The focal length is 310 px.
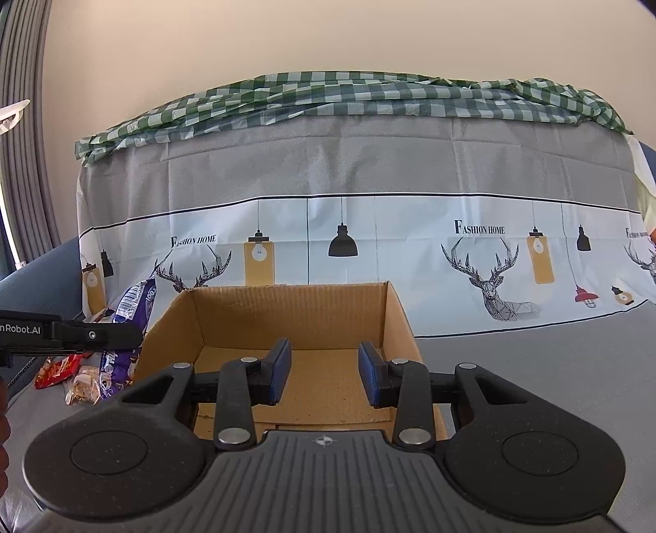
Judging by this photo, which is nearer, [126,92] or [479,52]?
[479,52]

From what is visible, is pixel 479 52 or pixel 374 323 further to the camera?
pixel 479 52

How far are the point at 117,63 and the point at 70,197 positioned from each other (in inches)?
19.42

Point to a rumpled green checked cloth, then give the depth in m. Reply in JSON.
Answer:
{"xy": [349, 94], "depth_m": 0.554}

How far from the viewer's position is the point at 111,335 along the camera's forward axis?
16.4cm

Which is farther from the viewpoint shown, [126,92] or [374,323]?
[126,92]

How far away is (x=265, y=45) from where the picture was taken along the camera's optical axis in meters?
0.638

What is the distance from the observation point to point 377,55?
2.101 feet

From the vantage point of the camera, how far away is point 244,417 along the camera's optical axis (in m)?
0.064

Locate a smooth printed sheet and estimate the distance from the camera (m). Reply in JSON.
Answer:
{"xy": [369, 245], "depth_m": 0.604}

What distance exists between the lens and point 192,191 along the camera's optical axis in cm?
60.7

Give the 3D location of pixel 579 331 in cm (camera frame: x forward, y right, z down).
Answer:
(41.7, 47.4, 10.5)

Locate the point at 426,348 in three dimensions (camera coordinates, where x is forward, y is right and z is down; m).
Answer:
(0.448, 0.157, 0.114)

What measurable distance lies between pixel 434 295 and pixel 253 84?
67.1cm

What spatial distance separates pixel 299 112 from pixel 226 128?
158 millimetres

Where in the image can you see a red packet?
[57, 371]

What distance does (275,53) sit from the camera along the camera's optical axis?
64.7 cm

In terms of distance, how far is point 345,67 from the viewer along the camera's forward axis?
0.658 metres

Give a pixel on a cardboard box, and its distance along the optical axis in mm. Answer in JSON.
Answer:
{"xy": [328, 381], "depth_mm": 367}

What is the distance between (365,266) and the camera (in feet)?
1.977

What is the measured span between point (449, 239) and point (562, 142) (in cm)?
44.8
